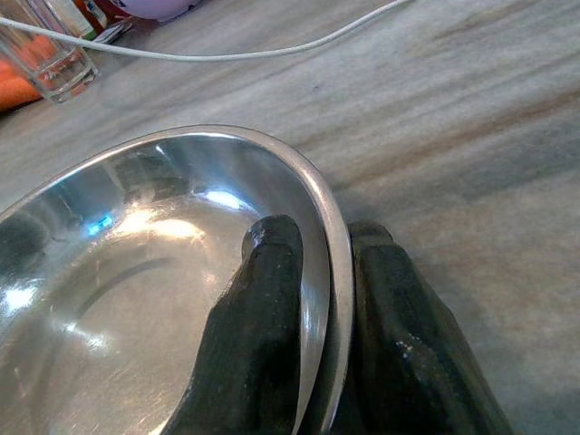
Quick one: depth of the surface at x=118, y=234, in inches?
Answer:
About 6.9 in
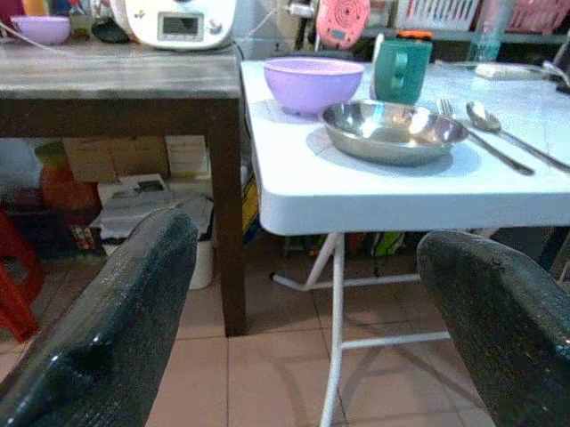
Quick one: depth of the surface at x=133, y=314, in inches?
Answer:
About 2.4 in
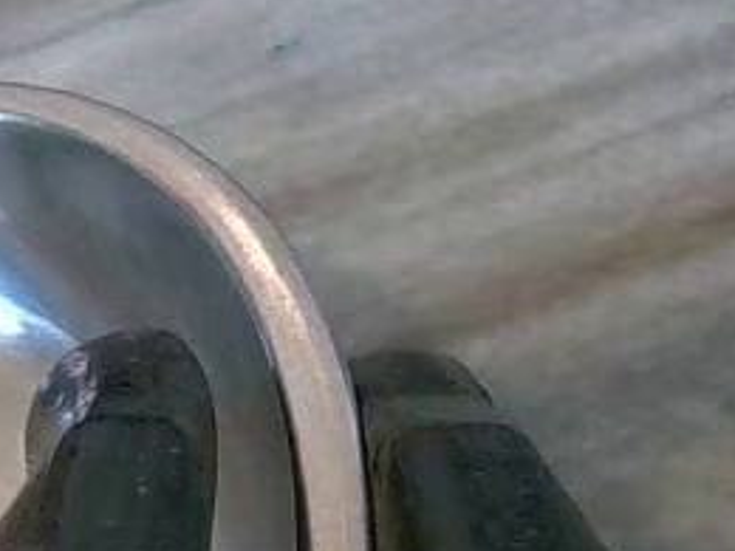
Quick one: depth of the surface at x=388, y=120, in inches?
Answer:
About 6.0 in
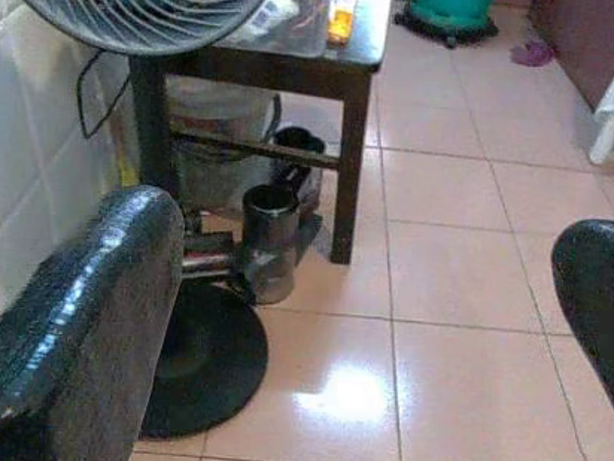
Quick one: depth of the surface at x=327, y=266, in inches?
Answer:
About 45.9 in
